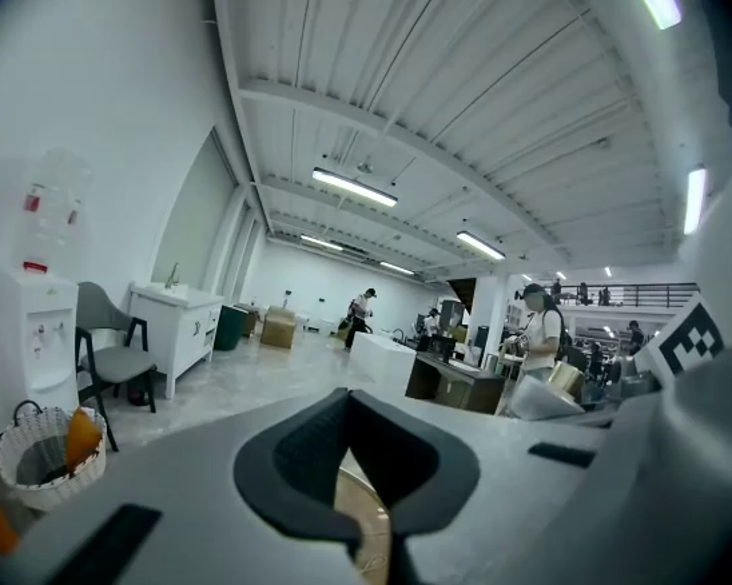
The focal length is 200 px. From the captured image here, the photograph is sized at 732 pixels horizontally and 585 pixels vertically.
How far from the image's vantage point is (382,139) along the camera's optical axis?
66.59 inches

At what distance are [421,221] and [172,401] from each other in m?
4.177

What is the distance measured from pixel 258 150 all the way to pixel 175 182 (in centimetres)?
158.2

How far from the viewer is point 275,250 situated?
4.202 meters

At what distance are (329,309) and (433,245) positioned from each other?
8.718 feet

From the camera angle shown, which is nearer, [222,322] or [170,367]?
[170,367]

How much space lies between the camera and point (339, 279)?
4.569 metres

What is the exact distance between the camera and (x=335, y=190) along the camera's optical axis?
3160 mm

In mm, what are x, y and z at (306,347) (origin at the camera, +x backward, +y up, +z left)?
(-3913, -1135, 1201)

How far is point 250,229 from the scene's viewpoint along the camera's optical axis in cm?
357.1

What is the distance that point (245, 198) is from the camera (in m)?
3.086

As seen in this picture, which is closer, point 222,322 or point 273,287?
point 222,322

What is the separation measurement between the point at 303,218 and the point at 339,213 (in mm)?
1010

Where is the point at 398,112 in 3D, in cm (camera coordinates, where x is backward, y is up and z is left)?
(-143.0, 157.7, -31.4)

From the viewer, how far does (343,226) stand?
4291 mm

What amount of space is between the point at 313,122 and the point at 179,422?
2.941 metres

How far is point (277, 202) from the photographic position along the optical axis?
3706 mm

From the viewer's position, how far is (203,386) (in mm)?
1392

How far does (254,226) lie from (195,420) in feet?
12.950

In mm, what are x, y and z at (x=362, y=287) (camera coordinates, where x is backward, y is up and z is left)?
(-4690, 110, 76)

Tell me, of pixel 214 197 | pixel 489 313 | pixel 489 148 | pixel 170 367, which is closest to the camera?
pixel 170 367

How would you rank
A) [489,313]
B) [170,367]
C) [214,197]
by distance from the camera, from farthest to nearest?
[489,313] > [214,197] > [170,367]

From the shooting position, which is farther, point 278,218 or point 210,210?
point 278,218
